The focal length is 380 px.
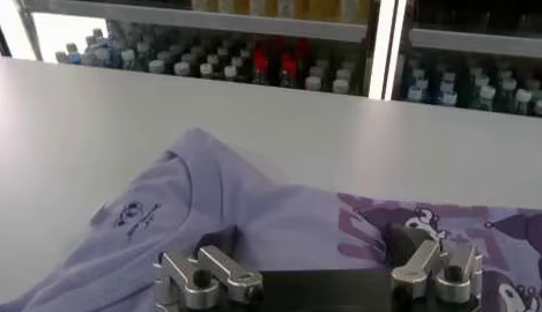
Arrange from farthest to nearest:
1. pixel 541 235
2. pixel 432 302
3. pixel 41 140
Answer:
pixel 41 140 → pixel 541 235 → pixel 432 302

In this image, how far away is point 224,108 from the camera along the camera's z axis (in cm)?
38.3

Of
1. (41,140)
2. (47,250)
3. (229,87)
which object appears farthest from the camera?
(229,87)

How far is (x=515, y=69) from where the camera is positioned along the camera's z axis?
0.98 metres

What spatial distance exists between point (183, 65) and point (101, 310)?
927 millimetres

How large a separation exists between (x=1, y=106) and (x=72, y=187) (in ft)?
0.57

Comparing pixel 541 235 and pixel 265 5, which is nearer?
pixel 541 235

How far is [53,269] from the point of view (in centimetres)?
23.0

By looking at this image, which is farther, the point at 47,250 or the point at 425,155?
the point at 425,155

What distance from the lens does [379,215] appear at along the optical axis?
0.771 ft

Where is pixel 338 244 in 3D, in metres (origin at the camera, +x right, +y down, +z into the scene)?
(0.039, 0.051, 0.219)

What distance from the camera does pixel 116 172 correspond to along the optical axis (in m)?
0.30

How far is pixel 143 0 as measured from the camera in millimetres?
985

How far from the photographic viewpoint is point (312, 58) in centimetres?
108.6

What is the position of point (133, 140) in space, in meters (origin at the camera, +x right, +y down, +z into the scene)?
(-0.117, -0.013, 0.340)

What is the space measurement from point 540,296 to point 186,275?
17.0 cm

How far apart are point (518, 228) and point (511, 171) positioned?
9.2cm

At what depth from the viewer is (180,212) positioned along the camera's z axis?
24.6cm

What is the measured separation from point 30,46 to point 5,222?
6.755 feet

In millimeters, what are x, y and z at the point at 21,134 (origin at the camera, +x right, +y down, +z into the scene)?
(-216, -19, 353)

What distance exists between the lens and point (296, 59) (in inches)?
39.69

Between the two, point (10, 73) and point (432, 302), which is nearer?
point (432, 302)

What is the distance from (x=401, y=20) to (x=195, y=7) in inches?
19.69
